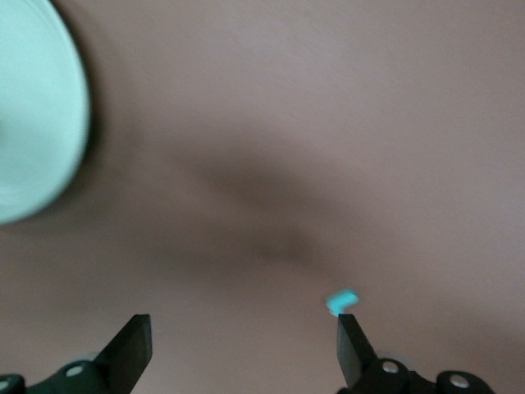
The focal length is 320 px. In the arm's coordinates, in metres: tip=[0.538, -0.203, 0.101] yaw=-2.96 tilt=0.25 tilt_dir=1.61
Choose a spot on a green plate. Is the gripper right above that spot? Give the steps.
Green plate: at (44, 94)
Going straight down, the gripper lands at: (257, 232)
Offset right in the picture ≈ -0.153 m
Offset up in the picture ≈ 0.113 m
Picture right, in the arm's axes = (cos(yaw), sin(yaw)) = (cos(-2.96), sin(-2.96)) = (-0.984, -0.181)
Picture up, in the arm's axes = (-sin(yaw), cos(yaw)) = (0.181, -0.984)
Move = offset right × picture right + offset up × picture up = -0.153 × (-0.984, -0.181) + 0.113 × (0.181, -0.984) = (0.171, -0.083) m
New position = tip + move = (0.538, -0.203) + (0.171, -0.083) = (0.709, -0.286) m
Distance to move = √(0.171² + (-0.083)²) = 0.190 m
Lined up (within 0.02 m)? 0.190 ≥ 0.02, so no
